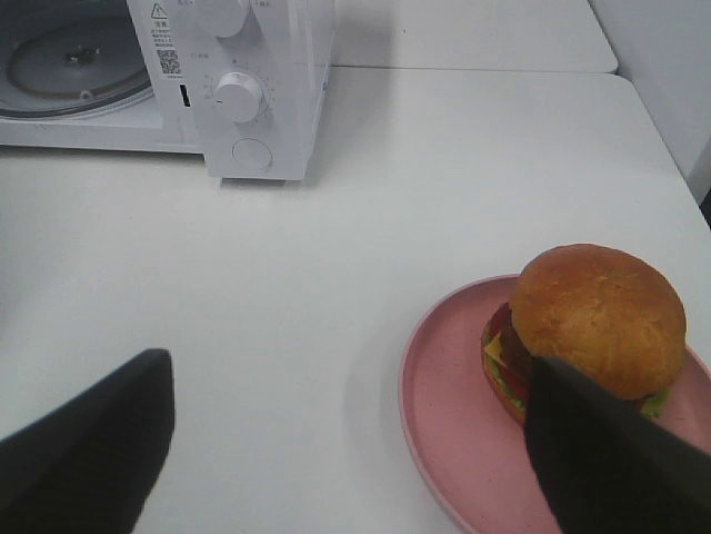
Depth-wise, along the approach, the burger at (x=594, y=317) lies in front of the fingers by 13 cm.
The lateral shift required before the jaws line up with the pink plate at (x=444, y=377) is 6 cm right.
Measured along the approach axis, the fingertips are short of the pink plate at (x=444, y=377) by 21 cm.
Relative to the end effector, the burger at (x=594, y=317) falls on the right.
